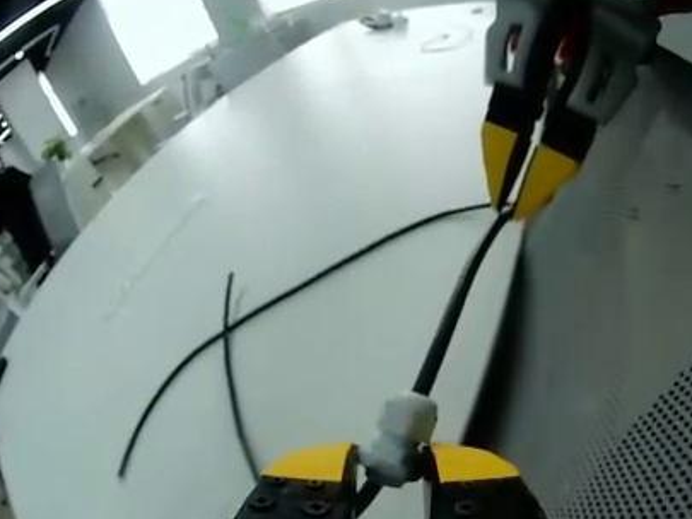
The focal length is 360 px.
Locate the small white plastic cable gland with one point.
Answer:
[400, 429]

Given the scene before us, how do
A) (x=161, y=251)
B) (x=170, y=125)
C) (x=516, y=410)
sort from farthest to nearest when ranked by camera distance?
(x=170, y=125)
(x=161, y=251)
(x=516, y=410)

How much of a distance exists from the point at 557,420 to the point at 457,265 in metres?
0.179

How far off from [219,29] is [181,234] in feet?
9.309

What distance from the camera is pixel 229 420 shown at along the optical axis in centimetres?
31.4

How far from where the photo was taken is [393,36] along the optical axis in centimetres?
112.6

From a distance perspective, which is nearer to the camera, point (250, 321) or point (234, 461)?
point (234, 461)

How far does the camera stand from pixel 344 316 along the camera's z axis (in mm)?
352

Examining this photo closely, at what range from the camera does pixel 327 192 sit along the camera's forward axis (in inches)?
20.25

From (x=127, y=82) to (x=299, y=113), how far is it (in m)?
3.846

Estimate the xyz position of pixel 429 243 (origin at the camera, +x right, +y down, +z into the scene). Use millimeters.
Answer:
(89, -18, 378)

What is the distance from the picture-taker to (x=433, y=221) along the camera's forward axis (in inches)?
15.74

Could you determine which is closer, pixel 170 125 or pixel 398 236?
pixel 398 236

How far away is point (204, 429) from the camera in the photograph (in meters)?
0.316

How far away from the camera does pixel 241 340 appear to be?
1.243ft

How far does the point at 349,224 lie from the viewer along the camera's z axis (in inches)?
17.59

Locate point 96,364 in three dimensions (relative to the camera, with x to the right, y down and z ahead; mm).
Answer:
(-397, 154, 453)

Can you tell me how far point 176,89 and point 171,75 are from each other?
0.347 metres
